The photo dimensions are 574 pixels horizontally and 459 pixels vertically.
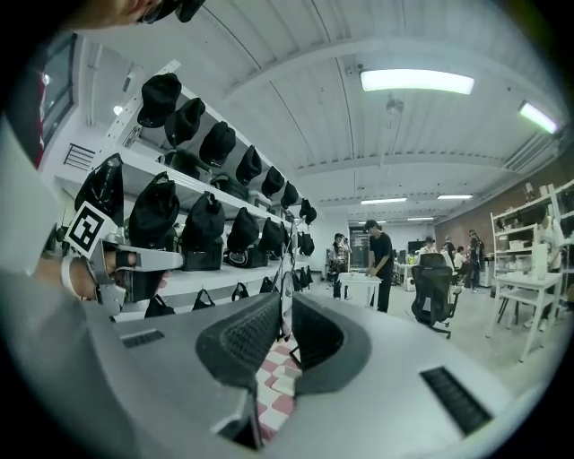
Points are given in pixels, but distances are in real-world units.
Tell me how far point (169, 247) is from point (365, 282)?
7.244ft

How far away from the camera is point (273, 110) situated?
1.42m

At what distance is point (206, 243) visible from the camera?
0.51 meters

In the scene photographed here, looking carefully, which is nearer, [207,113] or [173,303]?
[207,113]

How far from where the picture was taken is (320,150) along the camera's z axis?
2.13 meters

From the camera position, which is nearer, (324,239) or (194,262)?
(194,262)

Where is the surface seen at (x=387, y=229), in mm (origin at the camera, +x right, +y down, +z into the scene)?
(3524, 82, 4055)

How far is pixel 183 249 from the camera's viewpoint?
609mm

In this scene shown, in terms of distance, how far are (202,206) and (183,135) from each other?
0.30 metres

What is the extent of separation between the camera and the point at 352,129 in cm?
159.1

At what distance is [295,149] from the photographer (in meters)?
2.17

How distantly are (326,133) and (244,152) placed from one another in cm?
156.1

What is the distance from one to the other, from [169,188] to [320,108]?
1863 millimetres

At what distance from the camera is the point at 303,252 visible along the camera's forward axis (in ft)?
5.16

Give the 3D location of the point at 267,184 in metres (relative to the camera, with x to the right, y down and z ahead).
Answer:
(-0.129, -0.305, 0.937)

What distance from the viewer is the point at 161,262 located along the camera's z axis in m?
0.16
